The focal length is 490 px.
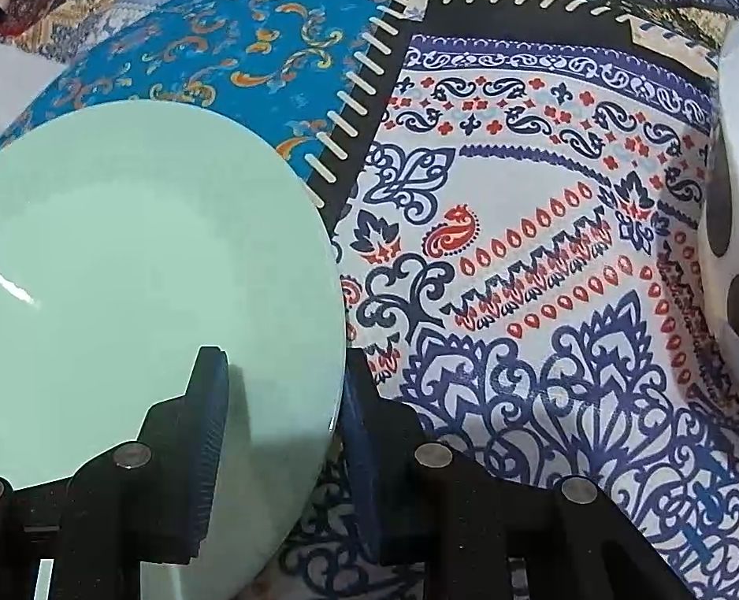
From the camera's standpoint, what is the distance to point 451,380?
0.382 ft

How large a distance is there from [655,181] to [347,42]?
124 mm

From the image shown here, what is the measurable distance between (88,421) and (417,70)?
0.526ft

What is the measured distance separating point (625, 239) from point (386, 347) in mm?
73

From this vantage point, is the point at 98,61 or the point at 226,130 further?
the point at 98,61

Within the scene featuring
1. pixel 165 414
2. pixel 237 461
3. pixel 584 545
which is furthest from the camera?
pixel 237 461

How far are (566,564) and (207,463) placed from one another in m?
0.064

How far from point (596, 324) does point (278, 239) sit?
0.086 metres

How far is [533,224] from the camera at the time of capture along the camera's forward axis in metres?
0.128

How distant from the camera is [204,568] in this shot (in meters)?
0.098

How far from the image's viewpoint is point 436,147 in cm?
14.6

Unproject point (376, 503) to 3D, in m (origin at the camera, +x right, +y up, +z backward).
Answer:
(0.002, -0.033, -0.075)

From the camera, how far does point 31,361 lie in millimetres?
133

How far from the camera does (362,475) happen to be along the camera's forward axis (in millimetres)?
85

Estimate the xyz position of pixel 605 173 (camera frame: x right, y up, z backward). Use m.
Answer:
(0.072, 0.035, -0.131)

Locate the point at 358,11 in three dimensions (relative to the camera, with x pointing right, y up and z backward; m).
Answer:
(0.000, 0.118, -0.177)

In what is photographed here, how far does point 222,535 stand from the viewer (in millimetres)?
101

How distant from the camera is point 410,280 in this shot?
0.131 metres

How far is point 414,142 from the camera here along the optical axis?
149mm

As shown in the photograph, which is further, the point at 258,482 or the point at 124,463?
the point at 258,482

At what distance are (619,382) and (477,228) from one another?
5.7cm

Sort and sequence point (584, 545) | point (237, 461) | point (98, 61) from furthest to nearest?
point (98, 61), point (237, 461), point (584, 545)

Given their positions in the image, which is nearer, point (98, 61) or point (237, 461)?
point (237, 461)
